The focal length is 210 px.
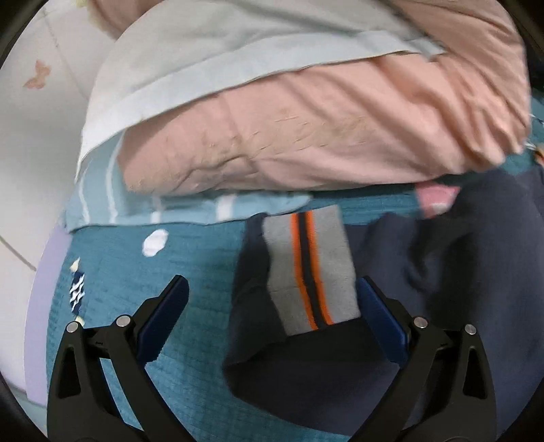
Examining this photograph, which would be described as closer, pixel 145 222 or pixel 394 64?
pixel 394 64

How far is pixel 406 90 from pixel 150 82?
191 mm

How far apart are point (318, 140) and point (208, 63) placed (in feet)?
0.320

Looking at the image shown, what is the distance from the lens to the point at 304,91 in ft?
0.378

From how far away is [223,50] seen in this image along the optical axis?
4.25 inches

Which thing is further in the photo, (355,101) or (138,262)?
(138,262)

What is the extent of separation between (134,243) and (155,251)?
3.9 cm

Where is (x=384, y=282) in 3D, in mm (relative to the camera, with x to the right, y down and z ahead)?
(62, 35, 101)

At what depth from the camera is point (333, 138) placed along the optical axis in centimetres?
12.0

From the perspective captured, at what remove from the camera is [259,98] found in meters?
0.121

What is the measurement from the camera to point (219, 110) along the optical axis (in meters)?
0.126

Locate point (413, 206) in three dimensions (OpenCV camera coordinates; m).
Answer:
(0.090, -0.008, 0.112)

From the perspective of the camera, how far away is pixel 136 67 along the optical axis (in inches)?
4.14

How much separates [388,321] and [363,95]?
0.418 feet

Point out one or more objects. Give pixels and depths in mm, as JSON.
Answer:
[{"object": "striped blue cloth", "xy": [112, 201], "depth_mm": 227}]

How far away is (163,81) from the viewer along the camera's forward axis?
0.402 ft

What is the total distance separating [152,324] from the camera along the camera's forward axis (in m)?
0.069
